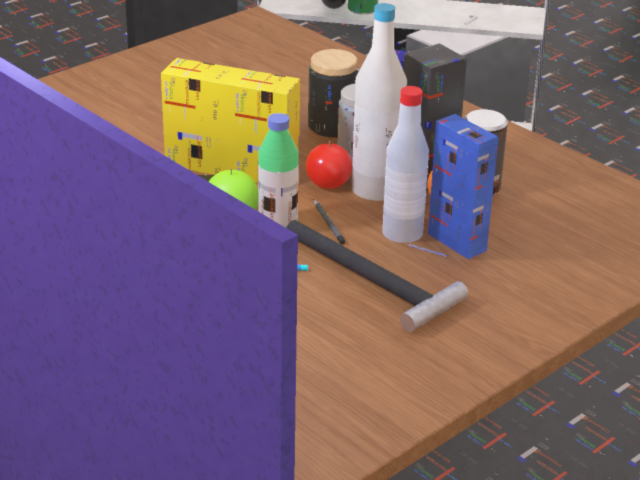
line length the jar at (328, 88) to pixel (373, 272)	1.4 feet
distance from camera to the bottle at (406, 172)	6.4 feet
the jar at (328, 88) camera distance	7.3 feet
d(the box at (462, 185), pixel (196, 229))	2.1 feet
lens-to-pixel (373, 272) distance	6.2 feet
